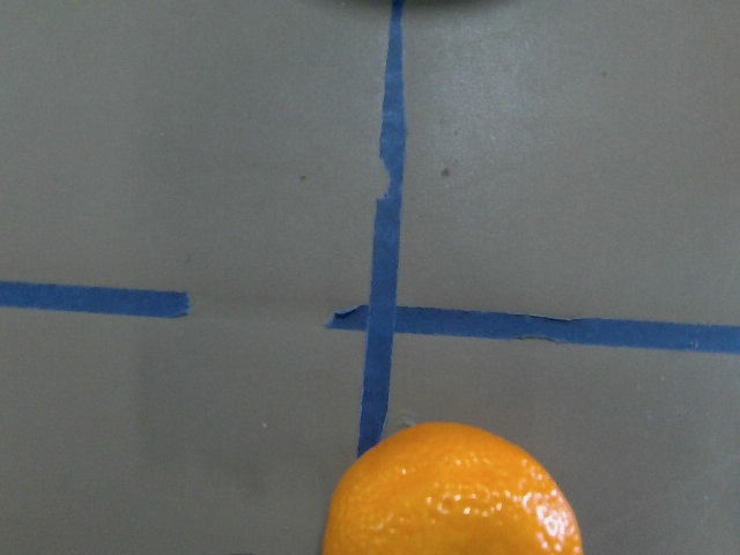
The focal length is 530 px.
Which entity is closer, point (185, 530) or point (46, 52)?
point (185, 530)

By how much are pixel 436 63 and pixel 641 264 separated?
11.6 cm

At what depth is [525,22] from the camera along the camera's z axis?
0.224 meters

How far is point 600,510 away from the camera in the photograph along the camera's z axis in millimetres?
197

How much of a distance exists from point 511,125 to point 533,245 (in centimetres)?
5.1

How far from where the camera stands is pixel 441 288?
209mm

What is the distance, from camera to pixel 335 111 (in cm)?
21.9

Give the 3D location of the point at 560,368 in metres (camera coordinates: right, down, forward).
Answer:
(0.073, 0.036, 0.205)

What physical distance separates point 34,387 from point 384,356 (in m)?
0.136

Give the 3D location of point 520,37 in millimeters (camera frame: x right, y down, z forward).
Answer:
(63, -100, 224)

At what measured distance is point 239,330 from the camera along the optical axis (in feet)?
0.682

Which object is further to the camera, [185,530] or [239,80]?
[239,80]

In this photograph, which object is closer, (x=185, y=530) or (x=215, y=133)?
(x=185, y=530)

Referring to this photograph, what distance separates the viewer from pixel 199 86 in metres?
0.222

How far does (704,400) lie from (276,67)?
0.705 feet

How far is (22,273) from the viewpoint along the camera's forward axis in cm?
21.1

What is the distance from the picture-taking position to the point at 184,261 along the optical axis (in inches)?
8.36

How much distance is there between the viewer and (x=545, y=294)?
20.9cm

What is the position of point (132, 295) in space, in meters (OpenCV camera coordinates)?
(-0.094, 0.008, 0.211)

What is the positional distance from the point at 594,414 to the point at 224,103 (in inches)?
7.56

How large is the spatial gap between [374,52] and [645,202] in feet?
0.415
